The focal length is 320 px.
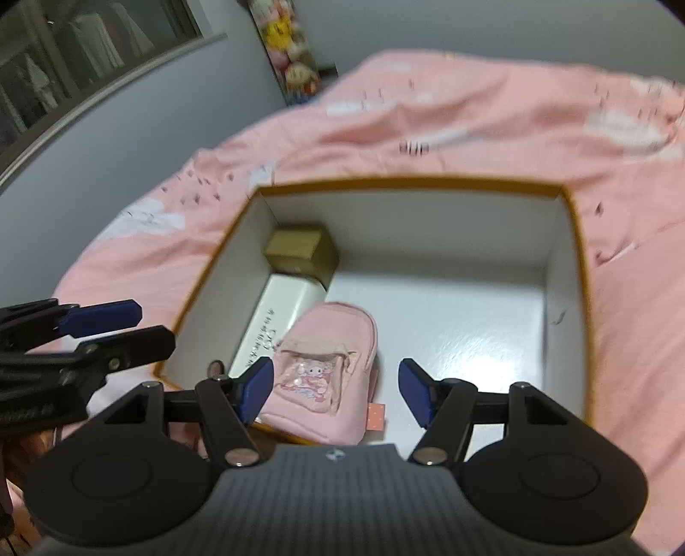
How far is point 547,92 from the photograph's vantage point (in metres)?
0.374

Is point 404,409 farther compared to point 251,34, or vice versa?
point 251,34

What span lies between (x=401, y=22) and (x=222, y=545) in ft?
6.613

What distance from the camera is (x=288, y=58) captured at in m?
1.549

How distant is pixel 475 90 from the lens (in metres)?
0.429

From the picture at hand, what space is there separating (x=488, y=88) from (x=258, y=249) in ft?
1.499

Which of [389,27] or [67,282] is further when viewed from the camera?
[389,27]

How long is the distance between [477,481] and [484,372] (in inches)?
9.03

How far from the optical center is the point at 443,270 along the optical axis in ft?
1.047

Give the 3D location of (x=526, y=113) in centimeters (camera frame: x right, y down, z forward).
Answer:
(29.3, -27.7, 38.2)

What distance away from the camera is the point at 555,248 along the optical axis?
0.230 meters

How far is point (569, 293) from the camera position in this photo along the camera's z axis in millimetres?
187

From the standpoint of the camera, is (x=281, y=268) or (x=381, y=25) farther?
(x=381, y=25)

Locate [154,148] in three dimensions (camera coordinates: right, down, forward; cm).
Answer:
(-85.5, -65.4, 120.3)

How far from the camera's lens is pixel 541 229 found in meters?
0.238

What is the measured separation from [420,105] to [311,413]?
49.7 centimetres

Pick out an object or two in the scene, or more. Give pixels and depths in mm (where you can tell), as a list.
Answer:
- small pink backpack pouch (326, 377): 239 mm
- gold cube box (300, 250): 321 mm
- long white box (278, 325)

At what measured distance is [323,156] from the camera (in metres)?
0.460
